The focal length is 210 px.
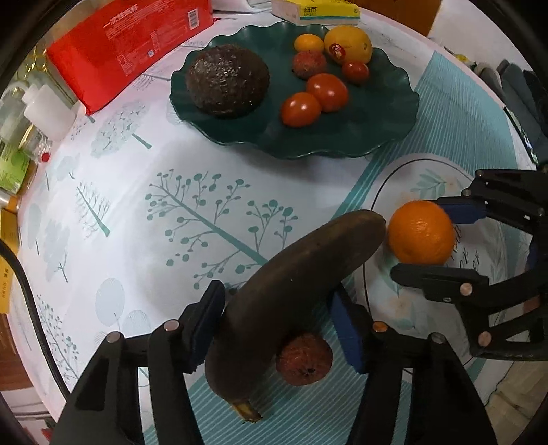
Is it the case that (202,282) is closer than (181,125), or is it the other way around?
(202,282)

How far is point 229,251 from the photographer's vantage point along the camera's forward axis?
131mm

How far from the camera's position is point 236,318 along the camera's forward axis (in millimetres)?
91

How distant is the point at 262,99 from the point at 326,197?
9.2cm

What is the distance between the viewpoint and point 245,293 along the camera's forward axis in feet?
0.32

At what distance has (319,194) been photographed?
13.8cm

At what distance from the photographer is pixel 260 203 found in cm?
13.8

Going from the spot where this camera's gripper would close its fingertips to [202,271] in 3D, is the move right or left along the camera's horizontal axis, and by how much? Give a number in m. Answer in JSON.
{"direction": "left", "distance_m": 0.045}

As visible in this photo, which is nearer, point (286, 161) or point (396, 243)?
point (396, 243)

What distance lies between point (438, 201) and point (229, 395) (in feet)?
0.58

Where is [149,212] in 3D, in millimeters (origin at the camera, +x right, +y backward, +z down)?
(-93, -139, -15)

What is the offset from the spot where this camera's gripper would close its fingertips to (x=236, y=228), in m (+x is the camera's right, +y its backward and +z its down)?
(-0.023, -0.004, -0.037)

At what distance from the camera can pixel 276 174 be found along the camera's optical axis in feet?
0.47

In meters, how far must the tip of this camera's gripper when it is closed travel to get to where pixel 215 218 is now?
0.06

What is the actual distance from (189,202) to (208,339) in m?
0.09

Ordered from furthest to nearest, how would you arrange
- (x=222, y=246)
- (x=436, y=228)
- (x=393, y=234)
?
(x=222, y=246)
(x=393, y=234)
(x=436, y=228)

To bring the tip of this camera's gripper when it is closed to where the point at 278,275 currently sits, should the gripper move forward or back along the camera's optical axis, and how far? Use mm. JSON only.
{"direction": "back", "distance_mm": 36}

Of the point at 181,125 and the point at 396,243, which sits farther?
the point at 181,125

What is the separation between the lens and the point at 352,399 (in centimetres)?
10.2

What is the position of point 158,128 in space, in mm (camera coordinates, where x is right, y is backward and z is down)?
(-109, -161, -99)

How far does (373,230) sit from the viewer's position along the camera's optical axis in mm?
104

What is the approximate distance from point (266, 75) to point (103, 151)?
185 millimetres

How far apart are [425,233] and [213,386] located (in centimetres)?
14.0

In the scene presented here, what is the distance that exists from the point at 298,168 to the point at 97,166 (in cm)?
20.5

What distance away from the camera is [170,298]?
0.12 meters

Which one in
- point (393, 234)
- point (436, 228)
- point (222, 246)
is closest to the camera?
point (436, 228)

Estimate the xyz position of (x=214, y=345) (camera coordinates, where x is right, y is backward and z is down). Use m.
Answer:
(-0.029, -0.091, 0.056)
